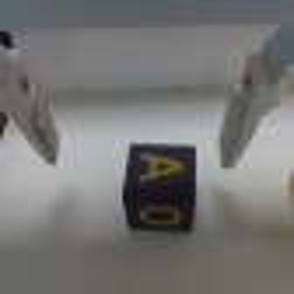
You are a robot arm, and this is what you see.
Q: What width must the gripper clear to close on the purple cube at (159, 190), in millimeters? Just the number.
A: 34
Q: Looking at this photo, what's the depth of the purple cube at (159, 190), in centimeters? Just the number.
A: 17.7
